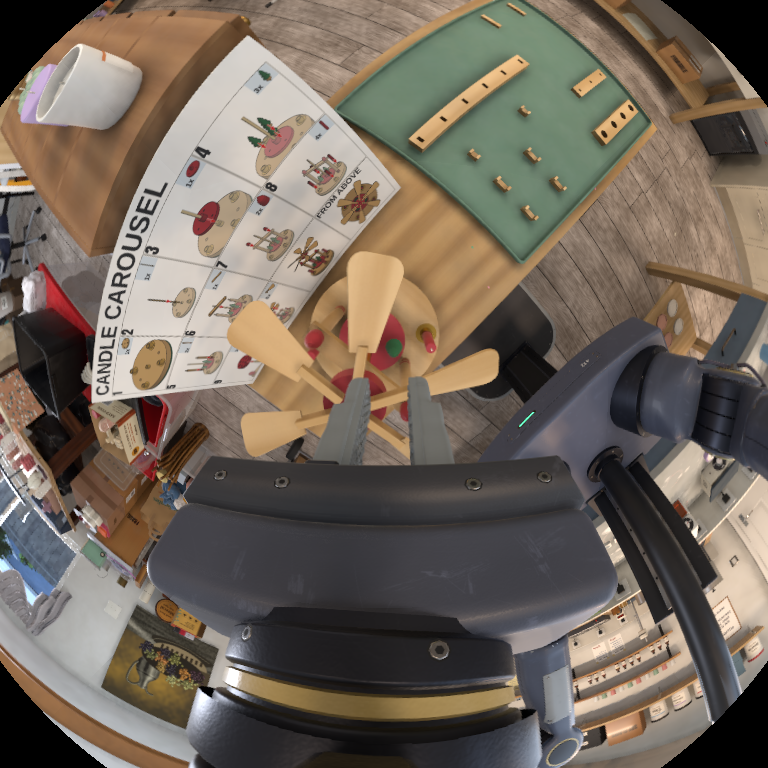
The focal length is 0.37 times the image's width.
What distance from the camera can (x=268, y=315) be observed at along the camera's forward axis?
218 millimetres

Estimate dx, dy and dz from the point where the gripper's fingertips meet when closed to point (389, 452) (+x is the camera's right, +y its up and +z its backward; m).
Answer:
(0.029, -0.398, -1.483)

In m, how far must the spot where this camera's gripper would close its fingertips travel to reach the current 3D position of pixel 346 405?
0.039

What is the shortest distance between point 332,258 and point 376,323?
0.233 m

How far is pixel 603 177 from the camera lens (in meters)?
0.287

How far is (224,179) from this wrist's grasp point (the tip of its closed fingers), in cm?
24.3

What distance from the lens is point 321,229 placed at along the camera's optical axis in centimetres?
32.5

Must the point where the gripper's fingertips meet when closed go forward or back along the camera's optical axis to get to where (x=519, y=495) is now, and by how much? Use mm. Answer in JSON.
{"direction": "back", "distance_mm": 102}

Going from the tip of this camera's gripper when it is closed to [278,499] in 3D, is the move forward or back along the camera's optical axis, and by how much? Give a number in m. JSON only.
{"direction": "back", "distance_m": 0.099}

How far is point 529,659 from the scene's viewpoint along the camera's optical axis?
23.1 cm

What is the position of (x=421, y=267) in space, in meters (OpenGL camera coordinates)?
(0.057, 0.176, -0.403)

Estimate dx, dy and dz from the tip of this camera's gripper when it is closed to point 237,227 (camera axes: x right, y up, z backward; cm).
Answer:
(-15.5, 16.8, -7.5)

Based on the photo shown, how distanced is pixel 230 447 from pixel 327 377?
1602mm

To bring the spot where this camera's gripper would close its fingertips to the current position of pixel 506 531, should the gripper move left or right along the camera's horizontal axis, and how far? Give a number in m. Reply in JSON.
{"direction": "right", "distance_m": 0.024}

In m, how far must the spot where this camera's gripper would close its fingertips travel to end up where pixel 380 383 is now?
0.081

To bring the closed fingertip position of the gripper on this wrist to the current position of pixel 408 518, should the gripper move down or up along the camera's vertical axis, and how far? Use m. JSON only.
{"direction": "down", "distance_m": 0.025}

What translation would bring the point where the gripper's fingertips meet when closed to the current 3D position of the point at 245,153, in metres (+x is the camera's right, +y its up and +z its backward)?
(-0.127, 0.212, -0.012)

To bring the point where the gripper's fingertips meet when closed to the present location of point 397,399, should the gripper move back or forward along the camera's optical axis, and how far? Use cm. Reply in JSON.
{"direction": "forward", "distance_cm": 6.5}

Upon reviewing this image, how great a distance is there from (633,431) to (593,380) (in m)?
0.128

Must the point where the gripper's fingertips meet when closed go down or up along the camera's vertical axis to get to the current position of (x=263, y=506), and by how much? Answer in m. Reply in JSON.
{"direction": "down", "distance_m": 0.026}
